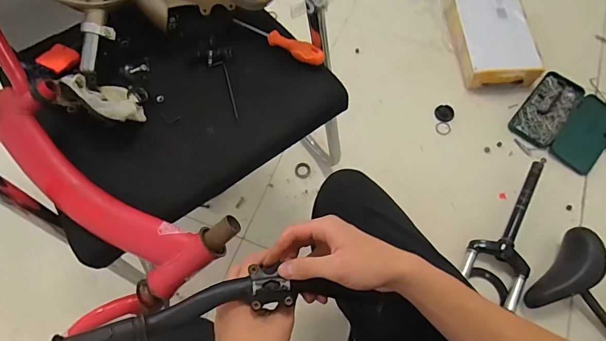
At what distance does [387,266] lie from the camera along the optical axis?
1.216 feet

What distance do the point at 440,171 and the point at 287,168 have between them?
16.80 inches

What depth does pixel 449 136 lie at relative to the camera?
43.86 inches

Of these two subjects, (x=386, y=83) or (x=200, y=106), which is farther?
(x=386, y=83)

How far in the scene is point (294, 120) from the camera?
63.2 cm

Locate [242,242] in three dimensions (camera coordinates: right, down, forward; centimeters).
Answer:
(-15.7, 18.9, 100.8)

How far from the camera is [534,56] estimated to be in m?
1.129

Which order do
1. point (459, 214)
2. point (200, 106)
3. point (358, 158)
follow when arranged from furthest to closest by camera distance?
point (358, 158)
point (459, 214)
point (200, 106)

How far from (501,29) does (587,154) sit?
0.446 m

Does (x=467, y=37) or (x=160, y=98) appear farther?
(x=467, y=37)

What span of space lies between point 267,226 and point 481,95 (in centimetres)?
73.0

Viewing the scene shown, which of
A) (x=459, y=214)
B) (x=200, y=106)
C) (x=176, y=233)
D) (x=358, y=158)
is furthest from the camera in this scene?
(x=358, y=158)

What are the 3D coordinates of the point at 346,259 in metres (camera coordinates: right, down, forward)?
(0.041, 0.084, 0.360)

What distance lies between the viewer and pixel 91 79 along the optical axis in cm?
60.1

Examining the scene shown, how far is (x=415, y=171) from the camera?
1080mm

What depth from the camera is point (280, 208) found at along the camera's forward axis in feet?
3.465

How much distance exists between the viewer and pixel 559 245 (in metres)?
0.940

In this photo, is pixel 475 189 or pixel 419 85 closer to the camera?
pixel 475 189

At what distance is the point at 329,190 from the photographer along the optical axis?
573mm

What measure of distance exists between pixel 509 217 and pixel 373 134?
0.418m

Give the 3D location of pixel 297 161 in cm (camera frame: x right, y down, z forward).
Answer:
(-1.7, -2.5, 108.3)

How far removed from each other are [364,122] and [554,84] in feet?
1.848

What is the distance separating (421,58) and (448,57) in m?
0.084
